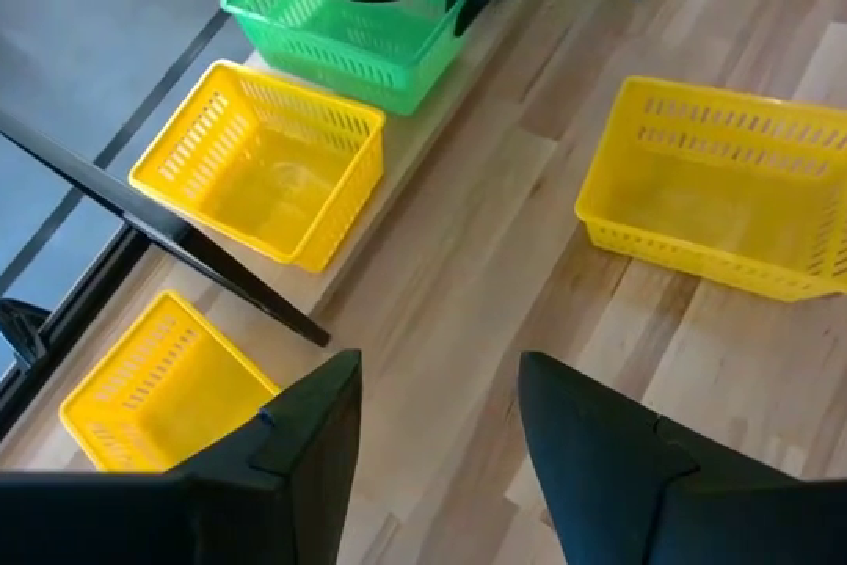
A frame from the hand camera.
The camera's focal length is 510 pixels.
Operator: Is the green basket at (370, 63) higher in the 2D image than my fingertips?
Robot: yes
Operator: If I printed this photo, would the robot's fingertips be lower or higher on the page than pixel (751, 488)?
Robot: higher
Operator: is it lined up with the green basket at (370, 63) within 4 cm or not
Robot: no
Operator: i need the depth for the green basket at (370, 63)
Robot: ~33.9 cm
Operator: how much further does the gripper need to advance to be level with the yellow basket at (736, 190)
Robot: ~25.8 cm
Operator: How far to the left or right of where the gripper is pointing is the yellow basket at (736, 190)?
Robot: right: 22.1 cm
